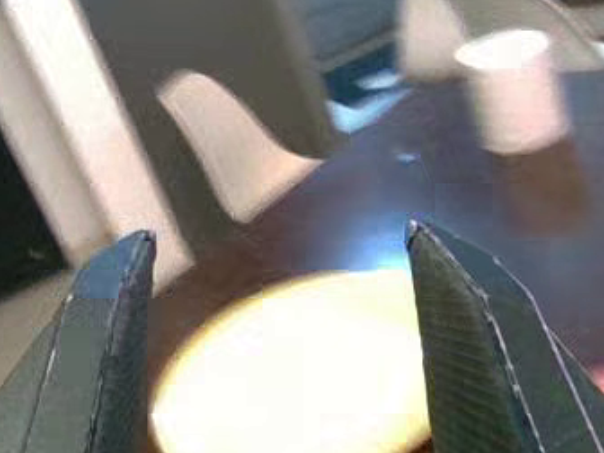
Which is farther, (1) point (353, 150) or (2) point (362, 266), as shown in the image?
(1) point (353, 150)

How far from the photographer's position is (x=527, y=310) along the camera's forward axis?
0.289 feet

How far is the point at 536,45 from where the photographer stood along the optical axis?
0.683 meters

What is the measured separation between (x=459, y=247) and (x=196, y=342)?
0.520 m

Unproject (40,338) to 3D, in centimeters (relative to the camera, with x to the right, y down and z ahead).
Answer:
(-3.0, 1.3, 8.3)

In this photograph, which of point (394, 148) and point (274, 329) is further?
point (394, 148)

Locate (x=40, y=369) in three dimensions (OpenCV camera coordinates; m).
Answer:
(-0.028, 0.015, 0.078)

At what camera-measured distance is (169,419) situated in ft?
1.635

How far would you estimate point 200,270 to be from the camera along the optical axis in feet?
2.335

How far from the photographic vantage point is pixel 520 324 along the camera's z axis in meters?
0.086

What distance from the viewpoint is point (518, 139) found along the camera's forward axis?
27.67 inches

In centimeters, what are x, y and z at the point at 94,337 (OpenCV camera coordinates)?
(-2.3, 1.2, 8.1)

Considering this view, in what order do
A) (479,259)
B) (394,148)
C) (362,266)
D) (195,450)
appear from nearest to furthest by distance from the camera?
(479,259) < (195,450) < (362,266) < (394,148)

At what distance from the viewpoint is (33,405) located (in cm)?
7.4

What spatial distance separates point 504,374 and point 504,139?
0.652 meters

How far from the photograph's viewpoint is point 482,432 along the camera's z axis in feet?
0.277

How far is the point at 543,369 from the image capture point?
0.265ft

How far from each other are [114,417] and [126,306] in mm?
16

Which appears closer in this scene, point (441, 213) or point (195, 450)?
point (195, 450)

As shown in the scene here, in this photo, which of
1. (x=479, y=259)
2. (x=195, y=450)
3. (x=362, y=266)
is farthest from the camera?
(x=362, y=266)

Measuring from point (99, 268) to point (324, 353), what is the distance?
43.9 centimetres

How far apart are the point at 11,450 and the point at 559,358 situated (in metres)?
0.057
